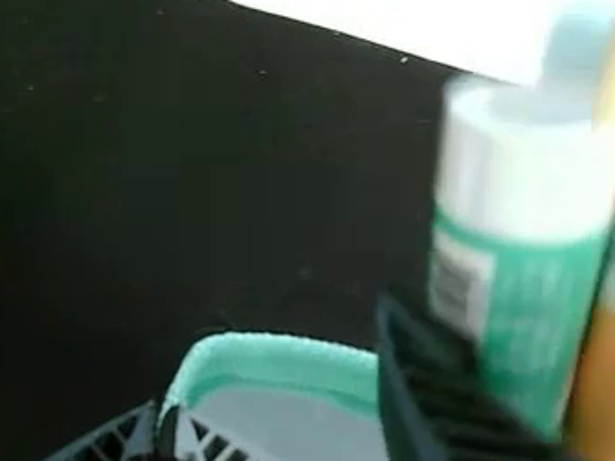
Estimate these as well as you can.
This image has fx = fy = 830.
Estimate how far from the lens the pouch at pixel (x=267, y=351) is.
About 167mm.

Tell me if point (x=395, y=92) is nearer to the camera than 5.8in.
No

